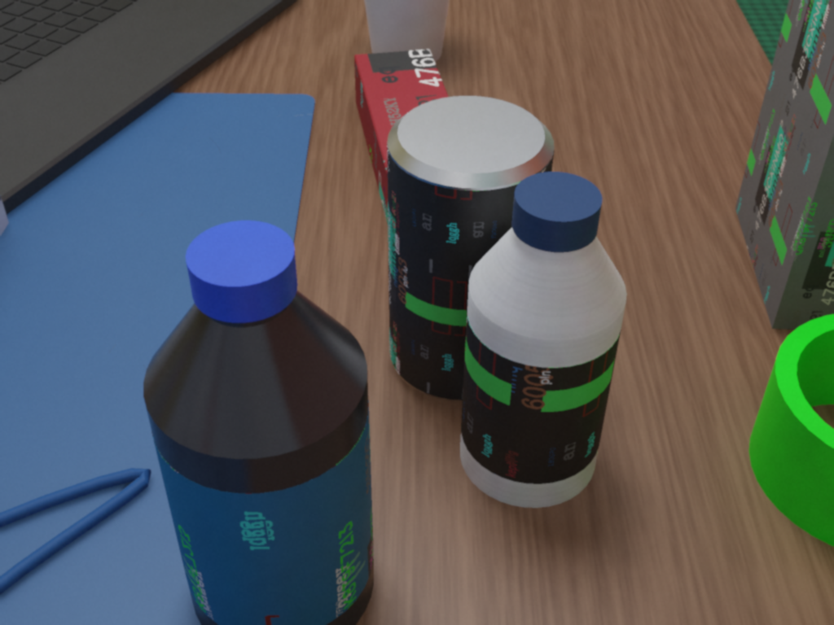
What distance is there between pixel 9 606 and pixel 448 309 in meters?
0.20

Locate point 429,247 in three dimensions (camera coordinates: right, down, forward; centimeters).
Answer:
(0.5, -2.6, 40.5)

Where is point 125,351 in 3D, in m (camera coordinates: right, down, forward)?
(-0.137, 0.018, 0.482)

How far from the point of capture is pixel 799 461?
0.40 metres

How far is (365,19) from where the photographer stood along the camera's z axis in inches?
29.73

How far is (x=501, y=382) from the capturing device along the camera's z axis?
378mm

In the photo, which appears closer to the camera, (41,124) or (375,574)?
(375,574)

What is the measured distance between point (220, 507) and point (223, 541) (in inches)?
0.69

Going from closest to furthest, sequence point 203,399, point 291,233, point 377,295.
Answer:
point 203,399, point 377,295, point 291,233

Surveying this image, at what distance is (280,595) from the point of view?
336mm

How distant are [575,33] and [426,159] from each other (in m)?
0.40

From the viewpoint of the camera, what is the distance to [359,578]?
36.0 centimetres

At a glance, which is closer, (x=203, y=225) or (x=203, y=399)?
(x=203, y=399)

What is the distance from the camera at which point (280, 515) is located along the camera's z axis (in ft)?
1.02

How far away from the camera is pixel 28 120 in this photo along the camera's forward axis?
61.5 cm

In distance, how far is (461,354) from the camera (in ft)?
1.44

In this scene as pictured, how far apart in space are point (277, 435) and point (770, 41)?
100.44 inches

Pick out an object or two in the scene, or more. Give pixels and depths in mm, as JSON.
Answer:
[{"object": "bottle", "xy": [264, 439], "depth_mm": 291}]
